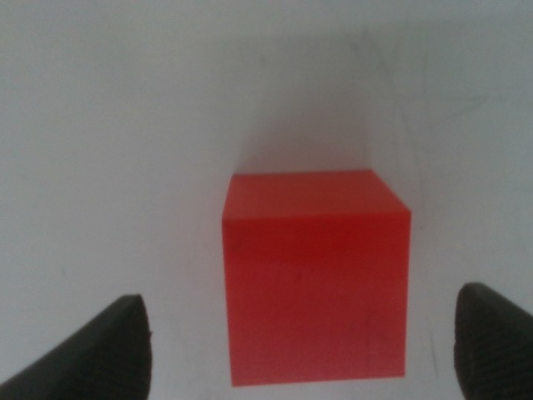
(1) Which gripper-frame move puts the fingers right at the red cube? Roughly is fine. Tell me briefly.
Solution: Go 1 mm right, 5 mm up and 12 mm forward.
